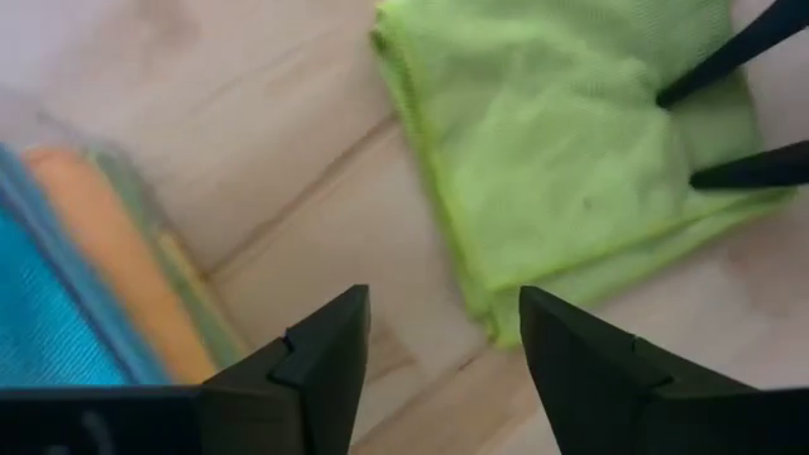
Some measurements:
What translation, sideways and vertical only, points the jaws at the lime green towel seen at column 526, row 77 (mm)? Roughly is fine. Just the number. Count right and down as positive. 44, -58
